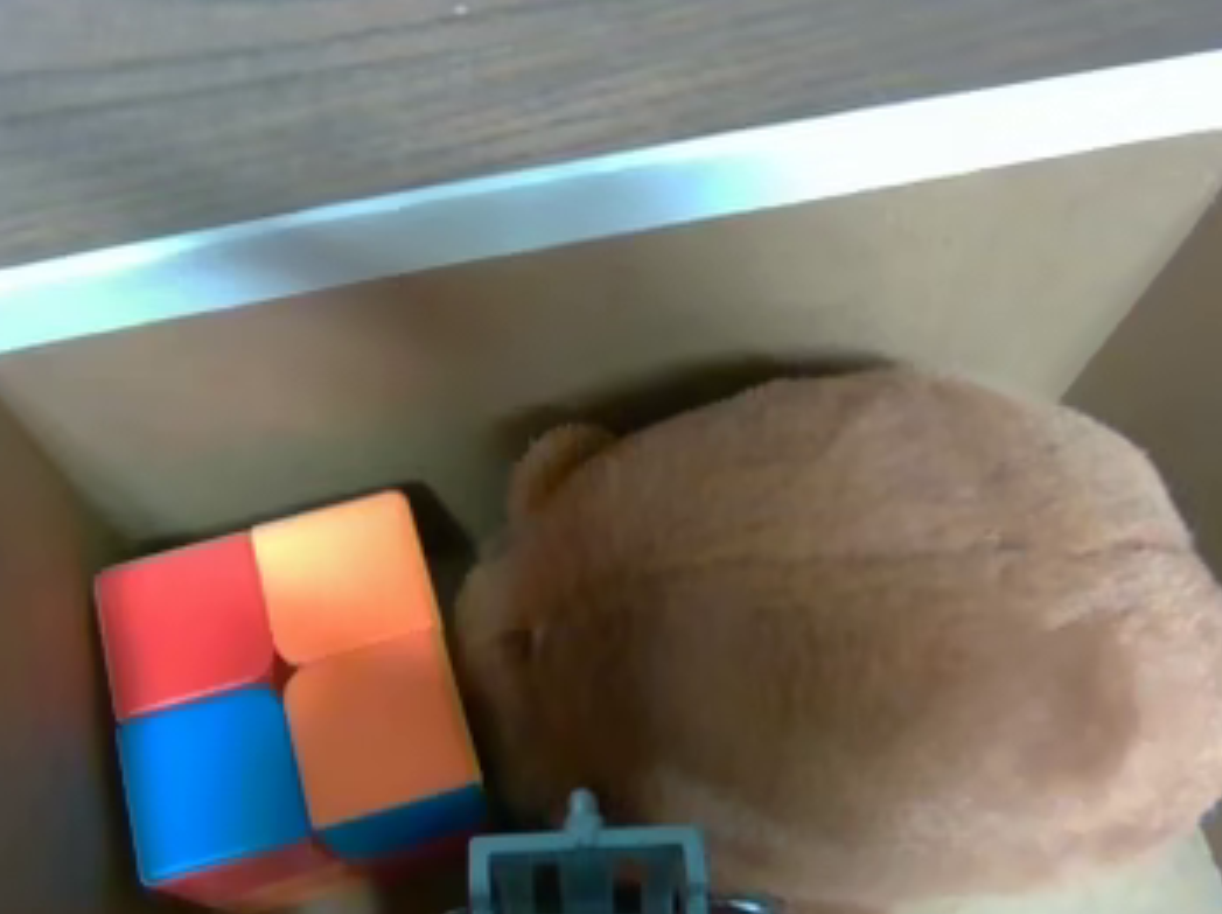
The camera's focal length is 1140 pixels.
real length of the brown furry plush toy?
4 inches

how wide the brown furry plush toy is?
3 inches

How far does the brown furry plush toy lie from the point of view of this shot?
5 inches

